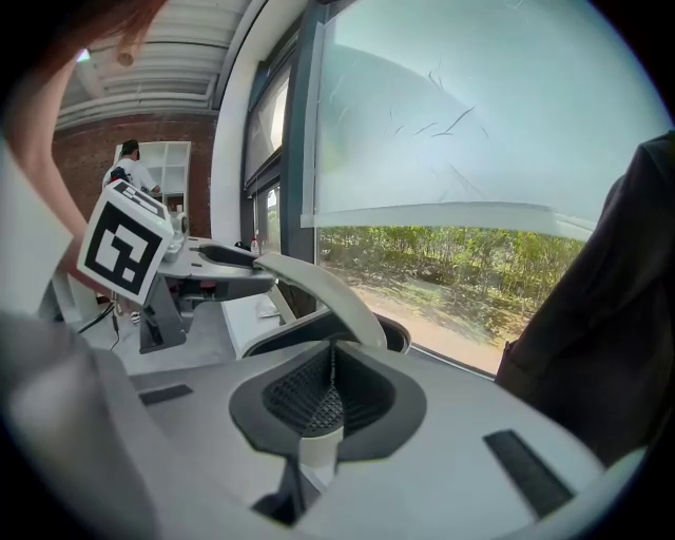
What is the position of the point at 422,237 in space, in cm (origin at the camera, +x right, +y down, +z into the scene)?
(20.7, -6.7, 35.4)

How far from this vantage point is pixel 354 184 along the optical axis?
1.460 feet

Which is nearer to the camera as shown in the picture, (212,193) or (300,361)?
(300,361)

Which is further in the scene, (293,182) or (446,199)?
(293,182)

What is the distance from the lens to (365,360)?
78 millimetres

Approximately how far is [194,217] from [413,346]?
8.584 feet

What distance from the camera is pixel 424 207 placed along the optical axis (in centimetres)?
31.1

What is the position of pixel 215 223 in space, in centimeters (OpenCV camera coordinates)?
(-98.3, -34.7, 108.9)

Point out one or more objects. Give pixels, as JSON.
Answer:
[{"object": "handle", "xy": [328, 290]}]

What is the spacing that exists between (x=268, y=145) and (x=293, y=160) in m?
0.97

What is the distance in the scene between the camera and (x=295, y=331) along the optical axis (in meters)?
0.26

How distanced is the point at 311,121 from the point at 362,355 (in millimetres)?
778

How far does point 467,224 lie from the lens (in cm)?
25.3

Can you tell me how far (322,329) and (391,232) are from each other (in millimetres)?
302

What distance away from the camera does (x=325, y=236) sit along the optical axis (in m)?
0.61

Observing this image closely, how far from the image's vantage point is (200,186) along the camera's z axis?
162.5 cm

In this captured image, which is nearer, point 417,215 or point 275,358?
point 275,358

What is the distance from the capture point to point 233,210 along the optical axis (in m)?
1.17
